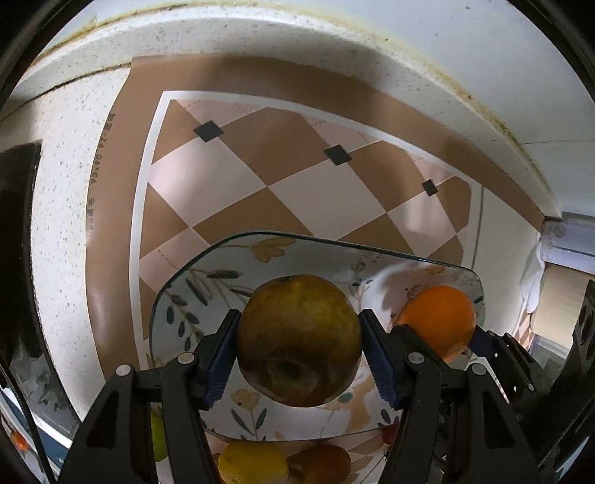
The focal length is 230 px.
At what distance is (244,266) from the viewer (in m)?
0.119

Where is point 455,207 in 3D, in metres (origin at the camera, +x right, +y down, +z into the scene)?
(0.139, -0.040, 0.165)

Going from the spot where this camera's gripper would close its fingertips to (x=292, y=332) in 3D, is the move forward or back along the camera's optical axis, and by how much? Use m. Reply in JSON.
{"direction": "back", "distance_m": 0.049}

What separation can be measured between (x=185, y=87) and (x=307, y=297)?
14.9cm

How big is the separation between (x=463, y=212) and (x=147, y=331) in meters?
0.278

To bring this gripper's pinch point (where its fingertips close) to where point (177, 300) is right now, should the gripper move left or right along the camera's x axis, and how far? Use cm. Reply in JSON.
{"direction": "left", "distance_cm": 6.4}

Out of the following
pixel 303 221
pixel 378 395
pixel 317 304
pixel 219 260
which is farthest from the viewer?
pixel 378 395

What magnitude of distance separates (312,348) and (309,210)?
8.5 centimetres

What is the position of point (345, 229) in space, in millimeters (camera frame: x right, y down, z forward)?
(30, -15, 145)

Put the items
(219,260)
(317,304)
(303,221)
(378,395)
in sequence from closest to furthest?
1. (317,304)
2. (219,260)
3. (303,221)
4. (378,395)

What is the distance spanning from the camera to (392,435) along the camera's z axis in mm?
180

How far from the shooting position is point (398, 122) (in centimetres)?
14.0

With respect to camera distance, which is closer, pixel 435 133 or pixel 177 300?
pixel 177 300

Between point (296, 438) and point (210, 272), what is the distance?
5.74 inches

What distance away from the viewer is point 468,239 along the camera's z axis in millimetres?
175

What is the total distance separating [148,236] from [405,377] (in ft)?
0.494

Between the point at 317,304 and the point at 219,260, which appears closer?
the point at 317,304

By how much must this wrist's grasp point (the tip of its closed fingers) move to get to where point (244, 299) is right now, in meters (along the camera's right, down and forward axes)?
(-0.032, -0.007, -0.002)

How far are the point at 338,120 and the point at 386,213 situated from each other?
0.236 feet

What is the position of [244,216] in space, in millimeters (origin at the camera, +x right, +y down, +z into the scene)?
(-32, -21, 130)

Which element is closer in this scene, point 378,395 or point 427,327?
point 427,327

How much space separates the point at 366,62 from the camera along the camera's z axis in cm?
10.2

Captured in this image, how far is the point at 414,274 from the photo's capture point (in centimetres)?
14.2

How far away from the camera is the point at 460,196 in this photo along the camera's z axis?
0.165m

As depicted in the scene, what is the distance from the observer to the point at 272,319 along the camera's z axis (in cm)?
8.4

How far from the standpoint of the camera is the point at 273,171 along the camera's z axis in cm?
12.9

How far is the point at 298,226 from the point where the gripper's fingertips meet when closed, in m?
0.051
